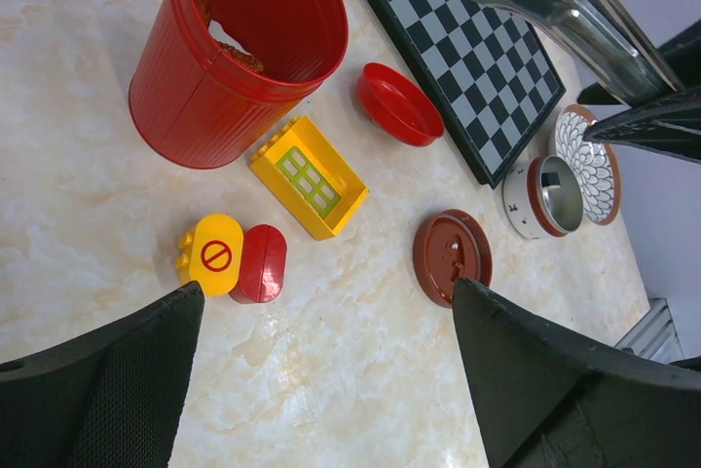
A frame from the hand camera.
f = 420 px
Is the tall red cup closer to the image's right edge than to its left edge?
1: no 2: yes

1: no

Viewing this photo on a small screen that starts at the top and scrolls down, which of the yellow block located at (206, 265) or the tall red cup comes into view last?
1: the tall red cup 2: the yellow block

2: the yellow block

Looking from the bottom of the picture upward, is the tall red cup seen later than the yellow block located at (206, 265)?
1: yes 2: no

1: yes

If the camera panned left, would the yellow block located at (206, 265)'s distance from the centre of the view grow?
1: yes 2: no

2: no

